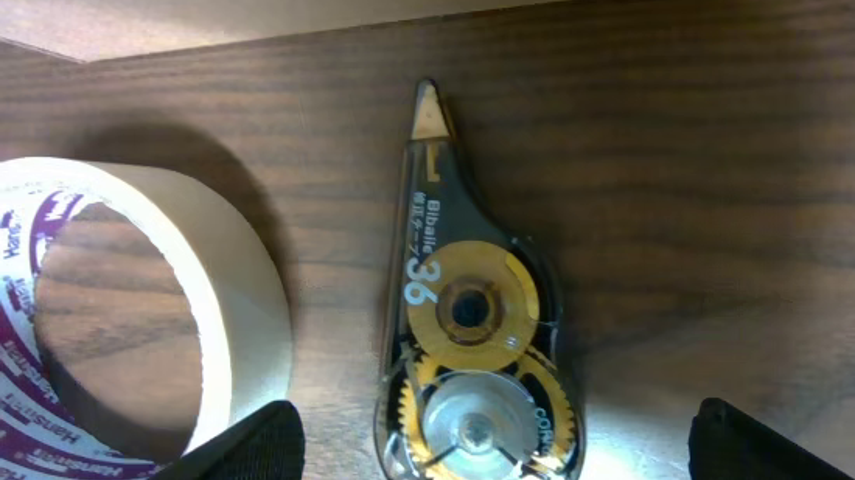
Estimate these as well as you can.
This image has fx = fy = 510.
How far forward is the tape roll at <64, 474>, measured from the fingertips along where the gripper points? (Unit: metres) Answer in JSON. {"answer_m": 0.022}
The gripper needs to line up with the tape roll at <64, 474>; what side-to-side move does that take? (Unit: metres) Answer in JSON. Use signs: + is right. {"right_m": -0.111}
